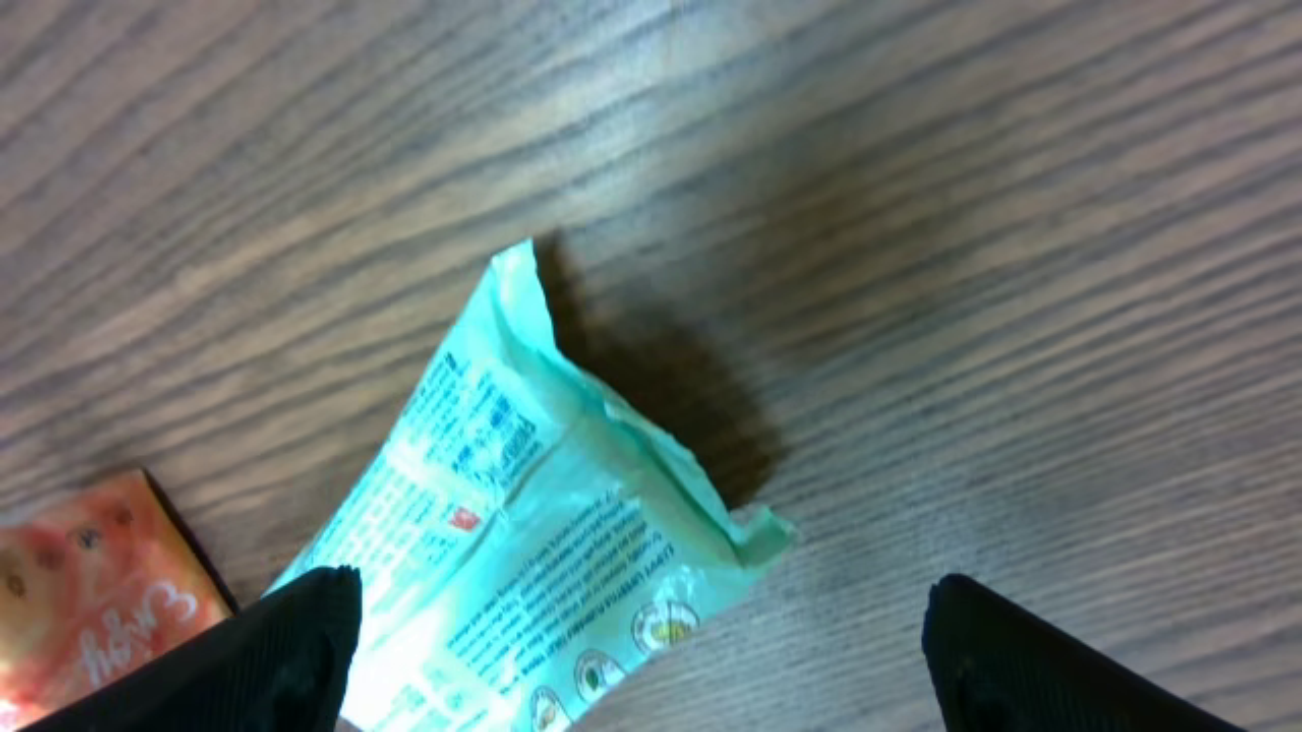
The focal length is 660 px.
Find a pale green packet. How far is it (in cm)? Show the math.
Pixel: (536, 531)
Endpoints: (393, 432), (620, 679)
Apparent span = sqrt((620 - 393)^2 + (679 - 432)^2) = 335 px
Physical span ≈ 6.7 cm
Depth = focal length * physical span / apparent span = 660 * 6.7 / 335 = 13.2 cm
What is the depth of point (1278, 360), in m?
0.124
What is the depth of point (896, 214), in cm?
12.4
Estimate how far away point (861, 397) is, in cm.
13.6
